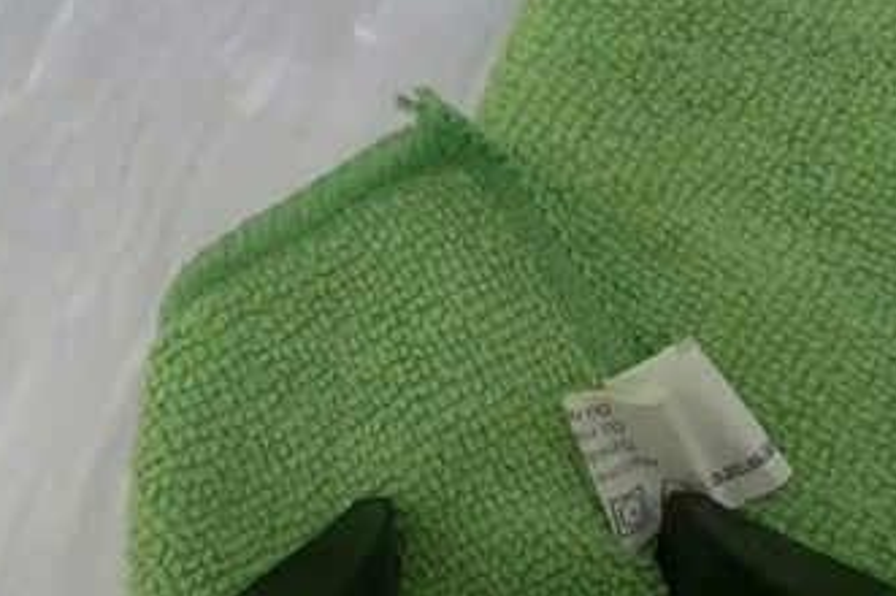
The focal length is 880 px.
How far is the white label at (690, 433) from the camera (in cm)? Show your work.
True size ~ 2.1 cm
Endpoints: (590, 480), (745, 408)
Size in the image = sqrt((745 - 590)**2 + (480 - 408)**2) = 171 px
Depth = focal length * true size / size in the image = 880 * 2.1 / 171 = 10.8 cm
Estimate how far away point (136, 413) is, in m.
0.12
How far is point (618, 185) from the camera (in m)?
0.12
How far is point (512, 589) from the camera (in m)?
0.11
